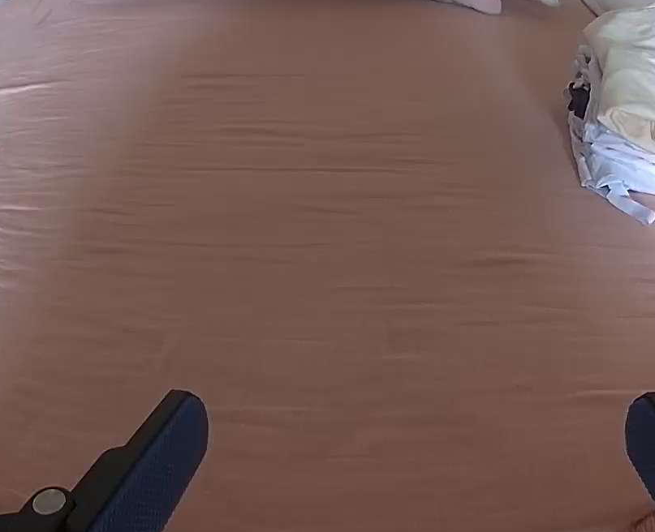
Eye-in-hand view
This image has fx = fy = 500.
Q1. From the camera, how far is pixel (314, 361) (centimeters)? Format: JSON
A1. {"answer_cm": 34.8}

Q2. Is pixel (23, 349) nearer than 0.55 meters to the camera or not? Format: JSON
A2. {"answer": true}

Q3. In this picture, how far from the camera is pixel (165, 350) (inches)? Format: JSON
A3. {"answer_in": 14.1}

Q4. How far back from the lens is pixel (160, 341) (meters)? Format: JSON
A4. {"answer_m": 0.362}

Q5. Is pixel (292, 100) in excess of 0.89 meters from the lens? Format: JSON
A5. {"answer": false}

